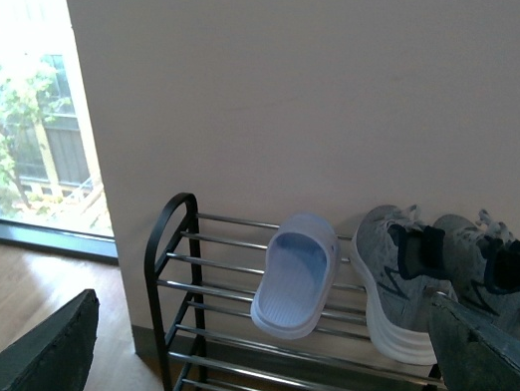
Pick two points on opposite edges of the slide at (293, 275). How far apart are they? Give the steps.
Physical size ≈ 9.0 cm
Edges: (265, 267), (331, 287)
Size in the image = √((331 - 265)² + (287 - 267)²) = 69 px
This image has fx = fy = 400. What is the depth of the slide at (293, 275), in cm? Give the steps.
Distance = focal length × physical size / size in the image = 400 × 9.0 / 69 = 52.2 cm
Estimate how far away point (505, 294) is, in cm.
39.0
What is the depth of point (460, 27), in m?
0.492
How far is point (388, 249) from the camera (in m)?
0.473
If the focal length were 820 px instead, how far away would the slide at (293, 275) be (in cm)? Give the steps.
Distance = focal length × physical size / size in the image = 820 × 9.0 / 69 = 107.0 cm
